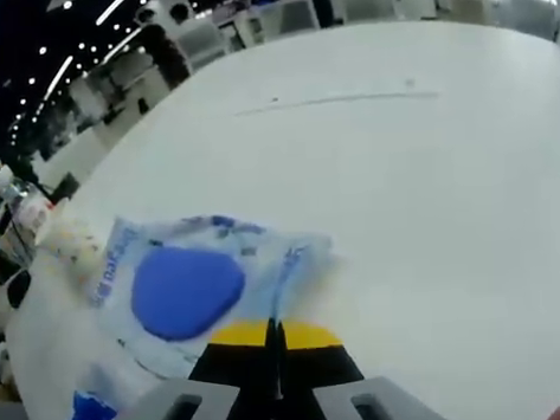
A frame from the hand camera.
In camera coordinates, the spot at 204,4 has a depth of 93 inches.
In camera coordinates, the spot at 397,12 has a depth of 52 inches.
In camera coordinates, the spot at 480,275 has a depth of 4 inches.
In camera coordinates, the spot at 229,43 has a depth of 105 inches.
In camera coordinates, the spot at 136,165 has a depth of 16 inches.
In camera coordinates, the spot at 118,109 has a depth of 158 inches.
